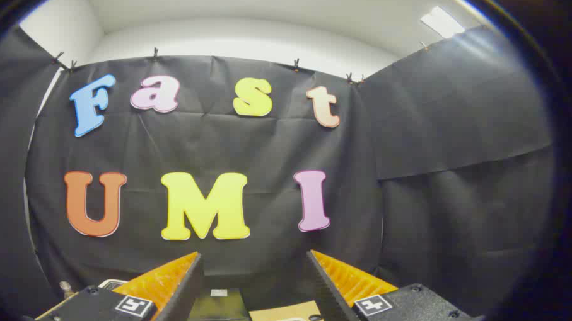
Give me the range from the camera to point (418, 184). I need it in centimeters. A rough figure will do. Close to 80 centimeters.
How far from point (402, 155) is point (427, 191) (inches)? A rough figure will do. Best guess: 9 inches.
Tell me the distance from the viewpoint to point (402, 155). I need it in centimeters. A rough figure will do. 90 centimeters, roughly.
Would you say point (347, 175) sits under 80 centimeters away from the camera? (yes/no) No.
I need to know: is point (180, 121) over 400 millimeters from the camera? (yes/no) Yes.
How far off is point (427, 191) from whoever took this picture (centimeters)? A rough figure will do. 75 centimeters from the camera.
